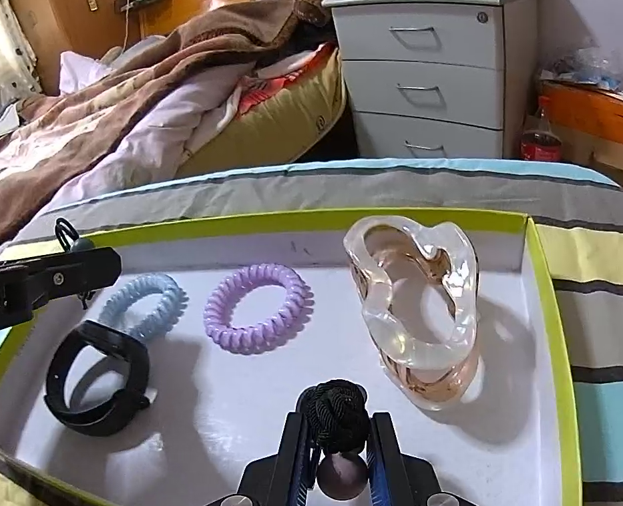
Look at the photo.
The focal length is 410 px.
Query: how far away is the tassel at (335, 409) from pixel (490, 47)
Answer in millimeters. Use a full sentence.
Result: In the real scene, pixel (490, 47) and the tassel at (335, 409) are separated by 809 millimeters, point to point.
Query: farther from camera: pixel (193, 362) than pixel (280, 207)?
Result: nope
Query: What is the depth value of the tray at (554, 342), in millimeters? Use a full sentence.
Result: The range from the camera to the tray at (554, 342) is 124 millimeters.
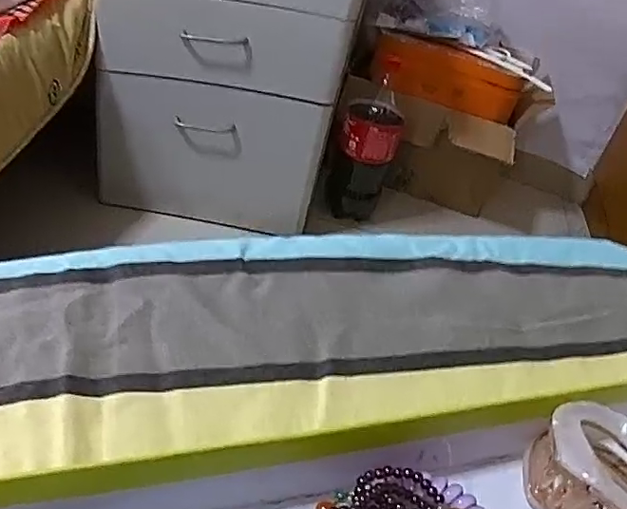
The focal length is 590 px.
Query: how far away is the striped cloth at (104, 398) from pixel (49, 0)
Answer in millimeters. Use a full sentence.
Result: In the real scene, pixel (49, 0) and the striped cloth at (104, 398) are separated by 772 millimeters, point to point.
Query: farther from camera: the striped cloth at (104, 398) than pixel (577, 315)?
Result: nope
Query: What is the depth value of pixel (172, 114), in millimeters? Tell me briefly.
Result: The range from the camera to pixel (172, 114) is 901 millimeters.
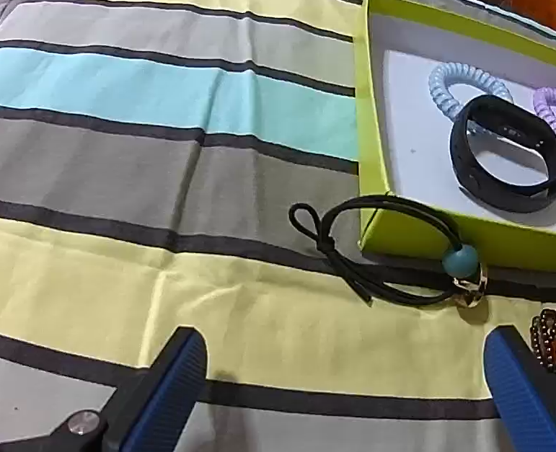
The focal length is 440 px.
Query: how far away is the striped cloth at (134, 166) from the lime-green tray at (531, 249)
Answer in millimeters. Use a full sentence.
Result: In the real scene, the lime-green tray at (531, 249) and the striped cloth at (134, 166) are separated by 161 millimeters, point to point.
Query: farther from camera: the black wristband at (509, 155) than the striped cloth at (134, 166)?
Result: yep
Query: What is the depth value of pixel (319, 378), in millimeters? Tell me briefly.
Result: The range from the camera to pixel (319, 378) is 138 millimeters.
